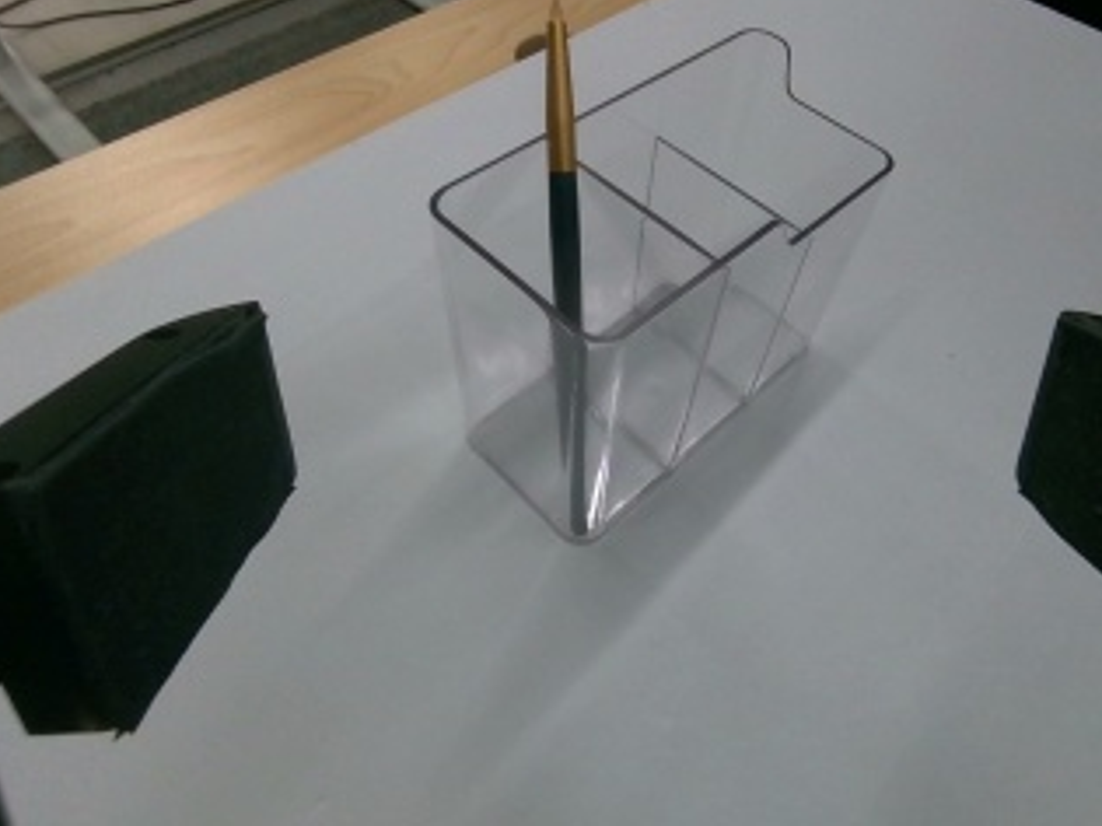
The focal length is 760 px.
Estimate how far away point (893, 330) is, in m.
0.302
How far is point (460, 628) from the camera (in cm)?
22.2
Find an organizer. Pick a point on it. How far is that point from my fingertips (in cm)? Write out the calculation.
Where the fingertips would meet: at (645, 373), depth ~ 10.8 cm
Organizer: at (729, 187), depth ~ 22.1 cm
Forward = object depth - fingertip depth = 22.1 - 10.8 = 11.3 cm
Right of the fingertips ~ 2.9 cm
Down from the fingertips ~ -5.9 cm
Straight-line distance = sqrt(forward**2 + right**2 + down**2) = sqrt(11.3**2 + 2.9**2 + (-5.9)**2) = 13.1 cm
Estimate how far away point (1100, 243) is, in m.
0.342
